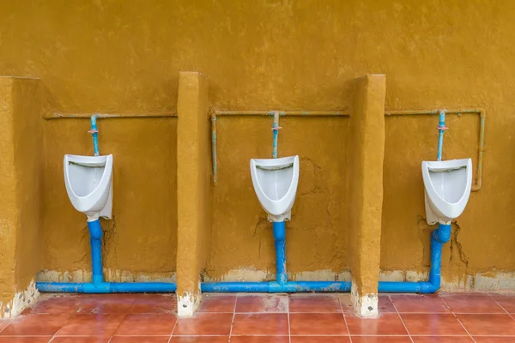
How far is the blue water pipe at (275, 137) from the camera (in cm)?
353.2
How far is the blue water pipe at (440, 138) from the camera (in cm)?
347.7
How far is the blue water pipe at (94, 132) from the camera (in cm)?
354.9
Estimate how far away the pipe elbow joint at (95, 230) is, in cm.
352.5
